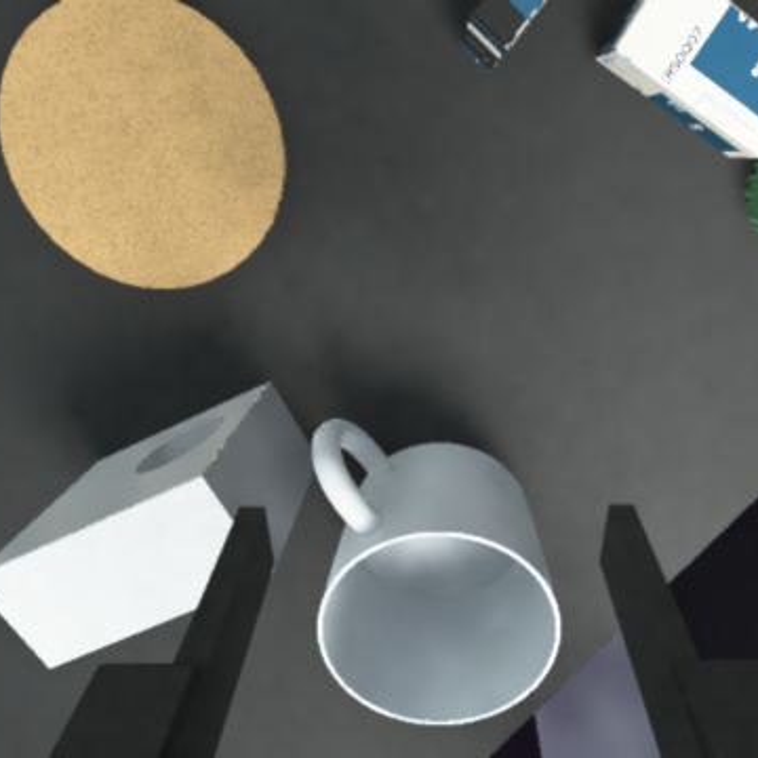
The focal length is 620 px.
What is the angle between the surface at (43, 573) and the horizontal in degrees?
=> about 0 deg
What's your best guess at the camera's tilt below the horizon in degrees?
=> about 69 deg
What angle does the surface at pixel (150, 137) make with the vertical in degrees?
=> about 90 deg
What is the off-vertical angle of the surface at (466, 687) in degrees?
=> about 1 deg
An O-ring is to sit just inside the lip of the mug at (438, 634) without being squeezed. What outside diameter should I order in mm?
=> about 82 millimeters
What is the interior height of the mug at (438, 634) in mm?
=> about 65 millimeters
